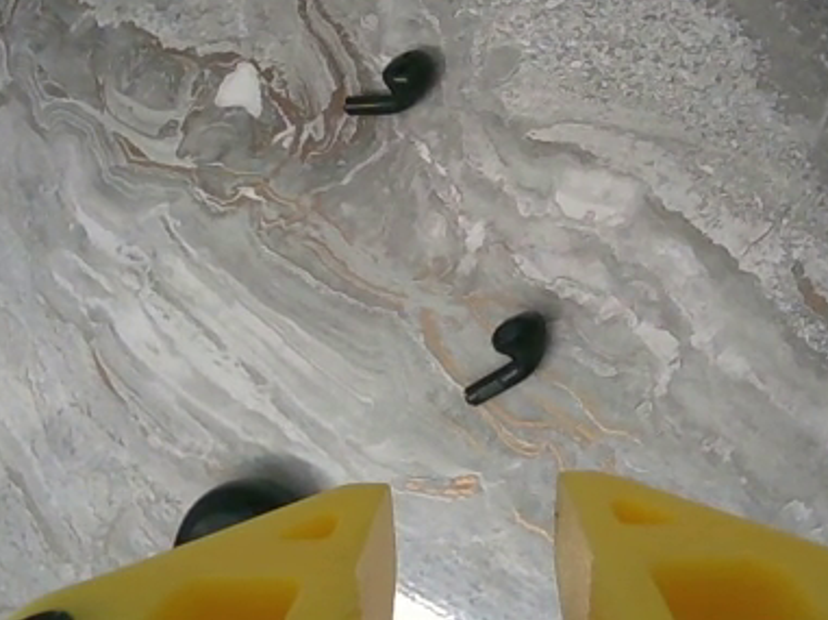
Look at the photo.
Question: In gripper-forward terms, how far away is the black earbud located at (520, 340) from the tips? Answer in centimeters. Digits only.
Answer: 12

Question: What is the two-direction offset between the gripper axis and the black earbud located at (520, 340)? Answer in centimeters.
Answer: 1 to the right and 6 down

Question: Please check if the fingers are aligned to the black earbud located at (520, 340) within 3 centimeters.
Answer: No

